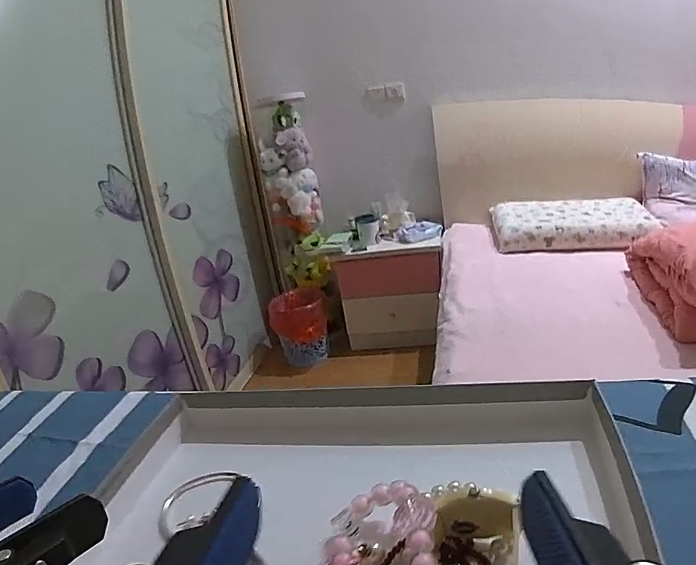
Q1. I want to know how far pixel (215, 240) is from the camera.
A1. ~1.91 meters.

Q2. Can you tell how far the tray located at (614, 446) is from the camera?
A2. ~0.23 meters.

